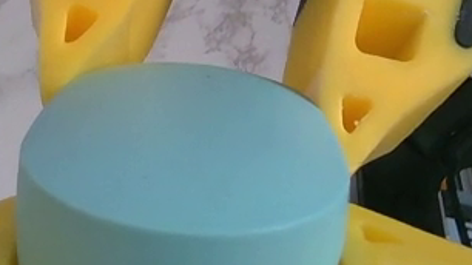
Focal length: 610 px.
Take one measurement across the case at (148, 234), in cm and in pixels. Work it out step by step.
Real size ≈ 3.6 cm
Edge pixels: (17, 234), (343, 234)
Apparent size = 343 - 17 = 326 px
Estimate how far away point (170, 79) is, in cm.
8.3
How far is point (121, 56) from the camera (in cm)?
9.8
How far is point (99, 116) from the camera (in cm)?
7.3
